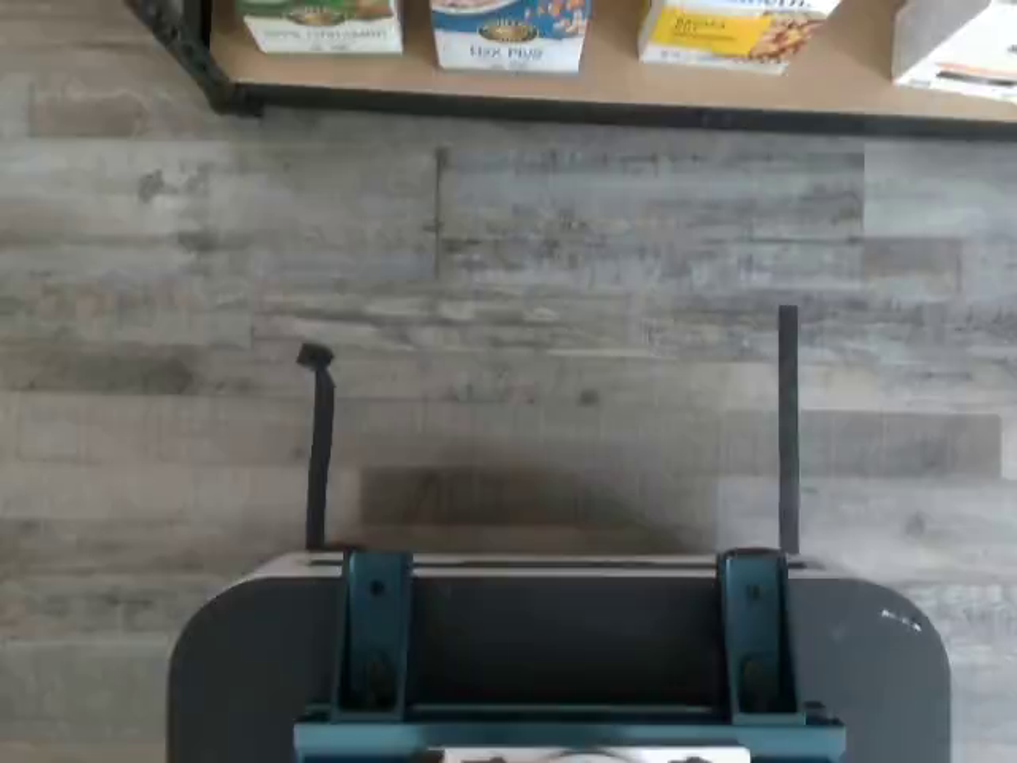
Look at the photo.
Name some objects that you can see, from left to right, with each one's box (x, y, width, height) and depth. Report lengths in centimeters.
- black tape strip: [297, 343, 38, 209]; 94.5 cm
- black tape strip: [779, 305, 20, 250]; 94.9 cm
- white cardboard box: [893, 0, 124, 102]; 78.9 cm

